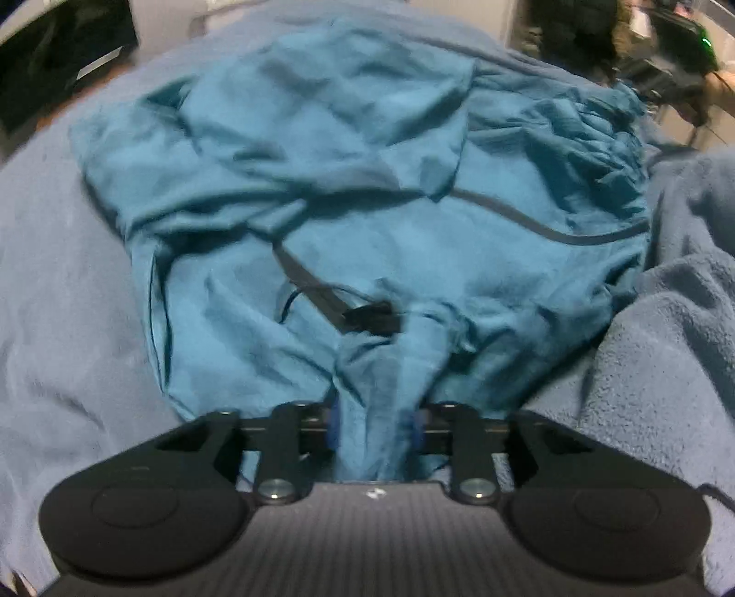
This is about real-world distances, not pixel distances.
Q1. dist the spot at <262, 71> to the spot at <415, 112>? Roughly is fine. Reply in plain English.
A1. A straight line from the spot at <262, 71> to the spot at <415, 112> would be 21 centimeters long.

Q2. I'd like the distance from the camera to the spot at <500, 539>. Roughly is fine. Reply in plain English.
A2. From the viewpoint of this photo, the spot at <500, 539> is 5 centimeters away.

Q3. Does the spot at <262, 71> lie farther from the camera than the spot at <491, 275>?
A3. yep

